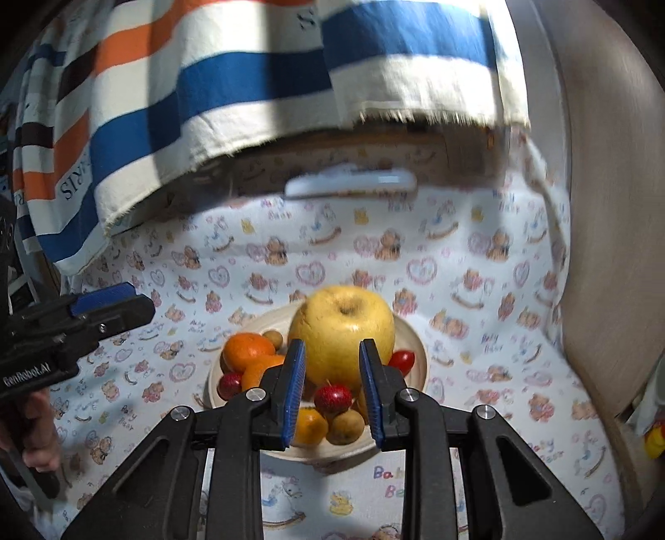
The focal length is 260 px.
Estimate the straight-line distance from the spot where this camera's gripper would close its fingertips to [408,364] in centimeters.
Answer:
10.4

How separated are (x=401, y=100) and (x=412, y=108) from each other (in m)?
0.011

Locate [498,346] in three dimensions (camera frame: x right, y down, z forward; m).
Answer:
(0.203, 0.082, 0.258)

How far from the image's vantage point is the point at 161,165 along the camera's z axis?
0.231 meters

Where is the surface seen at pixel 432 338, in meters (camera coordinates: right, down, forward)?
(0.115, 0.067, 0.273)

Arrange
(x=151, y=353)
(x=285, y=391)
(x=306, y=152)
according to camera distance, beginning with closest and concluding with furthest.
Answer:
(x=285, y=391) < (x=151, y=353) < (x=306, y=152)

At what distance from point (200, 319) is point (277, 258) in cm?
15.3

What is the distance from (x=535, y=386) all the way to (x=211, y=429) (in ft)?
0.888

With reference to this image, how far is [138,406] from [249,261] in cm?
22.5

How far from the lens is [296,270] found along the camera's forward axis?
0.307 m

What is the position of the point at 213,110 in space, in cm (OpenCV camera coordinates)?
(-11.2, -15.9, 18.1)

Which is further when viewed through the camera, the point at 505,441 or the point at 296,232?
the point at 296,232

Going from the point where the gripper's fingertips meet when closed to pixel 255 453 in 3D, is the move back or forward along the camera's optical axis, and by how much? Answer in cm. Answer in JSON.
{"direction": "back", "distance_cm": 7.2}

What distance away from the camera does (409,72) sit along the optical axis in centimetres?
14.1

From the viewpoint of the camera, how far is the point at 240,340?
21.6 cm

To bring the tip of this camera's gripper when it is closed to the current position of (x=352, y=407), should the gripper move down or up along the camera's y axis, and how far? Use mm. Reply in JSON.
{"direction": "down", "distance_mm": 62}

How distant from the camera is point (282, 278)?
0.314 m

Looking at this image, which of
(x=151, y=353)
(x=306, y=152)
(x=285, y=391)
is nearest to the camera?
(x=285, y=391)

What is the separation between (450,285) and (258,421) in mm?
259

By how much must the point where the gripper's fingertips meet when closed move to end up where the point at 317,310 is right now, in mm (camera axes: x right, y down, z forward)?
(-12, -14, 57)

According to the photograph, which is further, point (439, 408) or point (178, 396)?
point (178, 396)

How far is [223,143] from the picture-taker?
201 millimetres

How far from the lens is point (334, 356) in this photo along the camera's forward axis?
172mm

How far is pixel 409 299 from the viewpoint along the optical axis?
0.295 metres

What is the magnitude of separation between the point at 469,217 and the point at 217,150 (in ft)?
0.881

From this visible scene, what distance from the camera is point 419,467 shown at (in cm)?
4.8

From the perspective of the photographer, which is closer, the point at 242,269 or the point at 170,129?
the point at 170,129
